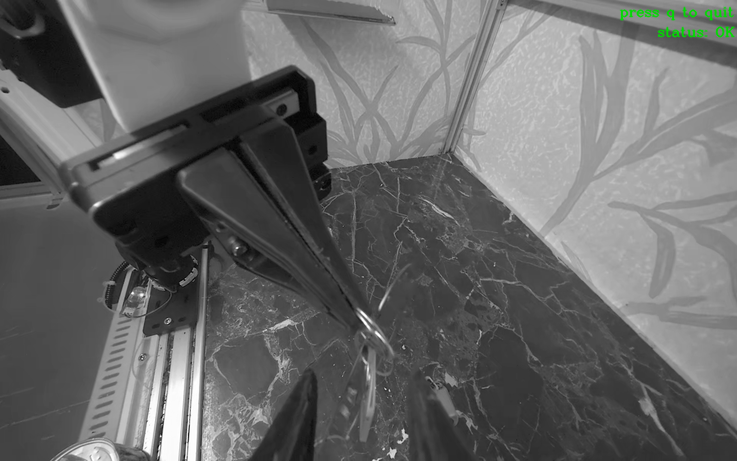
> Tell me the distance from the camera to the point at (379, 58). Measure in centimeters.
Roughly 64.6 cm from the viewpoint.
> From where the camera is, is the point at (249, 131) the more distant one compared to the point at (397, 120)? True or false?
False.
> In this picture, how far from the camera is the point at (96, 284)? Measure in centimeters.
43.8 cm.
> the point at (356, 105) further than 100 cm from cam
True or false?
False.
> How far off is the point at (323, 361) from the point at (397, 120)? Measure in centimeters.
Around 64.4 cm.
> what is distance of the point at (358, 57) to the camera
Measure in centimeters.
The camera is 62.9 cm from the point at (358, 57).
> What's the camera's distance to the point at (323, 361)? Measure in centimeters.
I'd estimate 39.0 cm.
